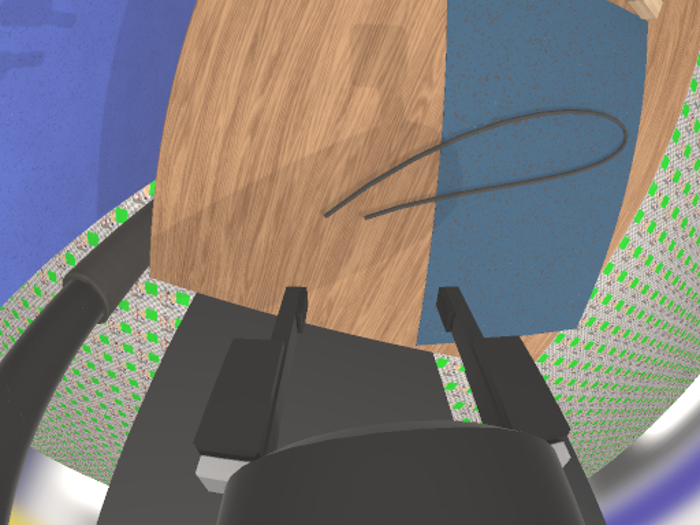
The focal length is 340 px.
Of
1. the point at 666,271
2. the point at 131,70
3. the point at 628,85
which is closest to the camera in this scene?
the point at 628,85

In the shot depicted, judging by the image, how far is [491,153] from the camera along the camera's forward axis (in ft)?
1.05

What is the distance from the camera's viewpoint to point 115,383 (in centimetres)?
164.3

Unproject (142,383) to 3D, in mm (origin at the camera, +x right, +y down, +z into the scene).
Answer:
(-1217, 711, 1631)

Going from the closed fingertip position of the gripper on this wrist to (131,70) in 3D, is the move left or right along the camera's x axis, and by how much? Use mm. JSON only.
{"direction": "left", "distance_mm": 344}

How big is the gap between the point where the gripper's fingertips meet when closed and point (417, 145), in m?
0.23

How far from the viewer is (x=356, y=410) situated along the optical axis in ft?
2.03

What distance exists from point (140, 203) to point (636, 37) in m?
1.45

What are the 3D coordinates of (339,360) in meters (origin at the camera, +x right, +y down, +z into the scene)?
(-0.023, 0.217, 0.727)

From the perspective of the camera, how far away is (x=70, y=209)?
0.35m

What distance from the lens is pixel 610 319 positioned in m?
1.55

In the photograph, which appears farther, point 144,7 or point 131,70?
point 131,70

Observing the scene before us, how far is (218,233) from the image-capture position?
1.159 ft

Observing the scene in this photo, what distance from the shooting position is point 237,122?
295 mm

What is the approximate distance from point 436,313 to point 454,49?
312 millimetres

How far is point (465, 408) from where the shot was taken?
182.6 centimetres

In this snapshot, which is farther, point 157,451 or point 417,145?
point 157,451

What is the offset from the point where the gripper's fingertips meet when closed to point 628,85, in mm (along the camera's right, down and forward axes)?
(330, -229, 135)

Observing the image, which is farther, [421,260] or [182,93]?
[421,260]

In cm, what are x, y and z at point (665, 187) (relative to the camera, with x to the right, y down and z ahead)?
(158.8, -37.5, 113.8)

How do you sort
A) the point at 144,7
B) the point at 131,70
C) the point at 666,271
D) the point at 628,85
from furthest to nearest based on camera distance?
the point at 666,271 → the point at 131,70 → the point at 144,7 → the point at 628,85

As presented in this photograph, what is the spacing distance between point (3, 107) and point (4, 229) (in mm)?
132

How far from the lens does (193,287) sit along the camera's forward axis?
0.39 m

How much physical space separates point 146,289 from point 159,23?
1.20 meters

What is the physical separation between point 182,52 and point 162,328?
1473 millimetres

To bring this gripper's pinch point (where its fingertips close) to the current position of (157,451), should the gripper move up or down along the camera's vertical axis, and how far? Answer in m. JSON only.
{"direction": "down", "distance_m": 0.275}

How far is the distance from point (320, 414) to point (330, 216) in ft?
1.34
